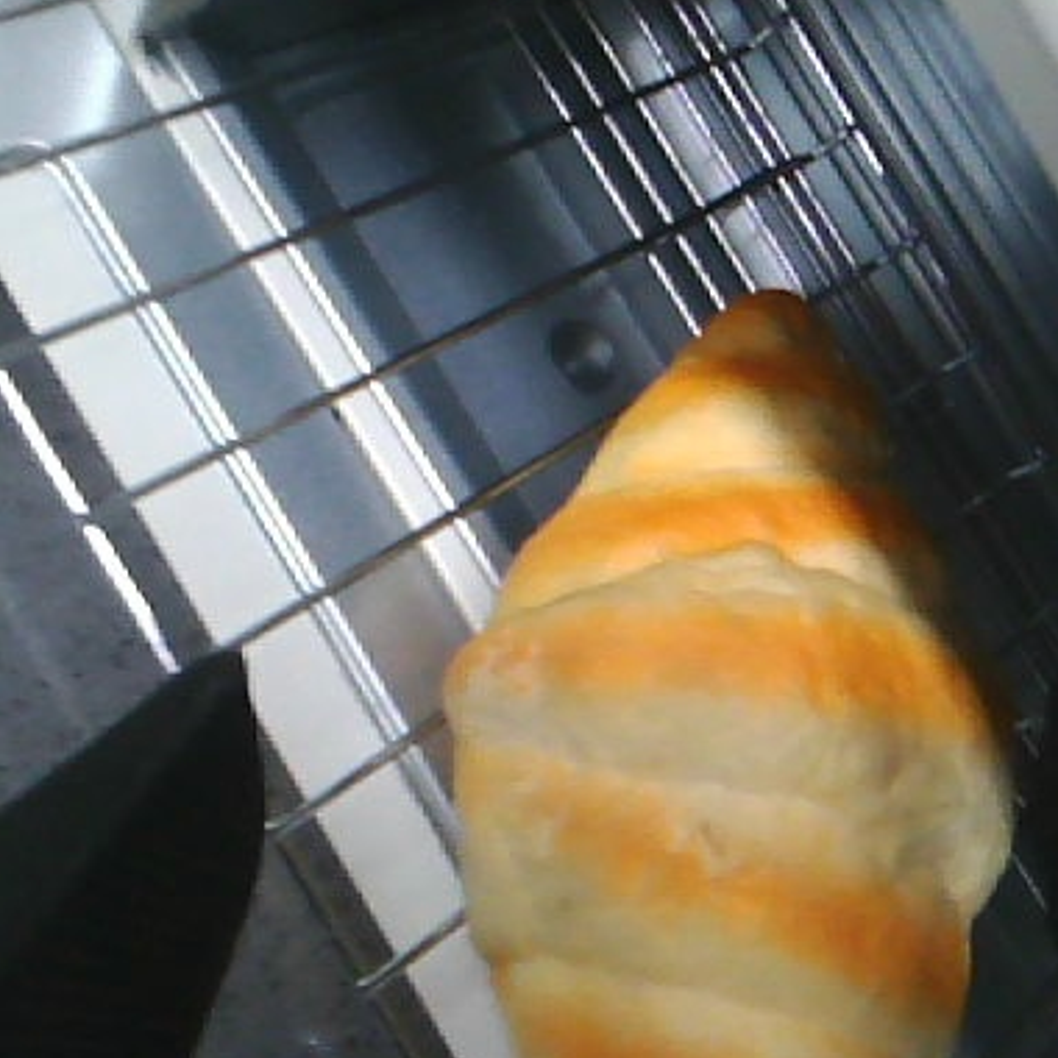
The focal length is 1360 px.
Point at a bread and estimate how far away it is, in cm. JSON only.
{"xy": [730, 780], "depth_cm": 16.0}
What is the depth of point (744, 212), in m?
0.298
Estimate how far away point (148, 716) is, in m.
0.100
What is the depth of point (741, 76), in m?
0.307
